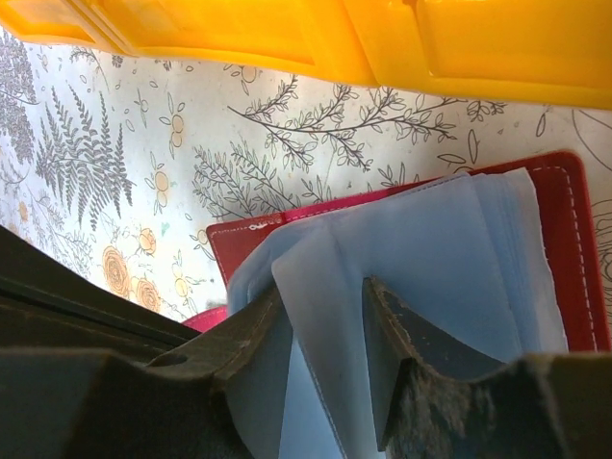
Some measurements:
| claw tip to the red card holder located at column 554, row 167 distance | 8.1 centimeters. |
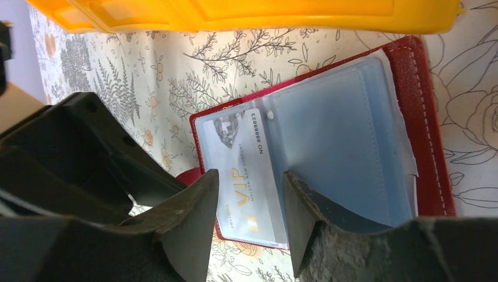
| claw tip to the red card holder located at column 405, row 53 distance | 9.6 centimeters. |
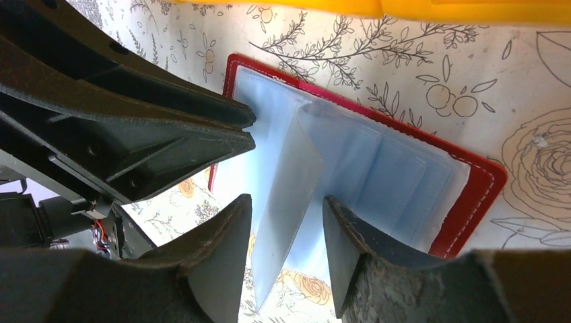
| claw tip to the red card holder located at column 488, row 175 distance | 8.8 centimeters. |
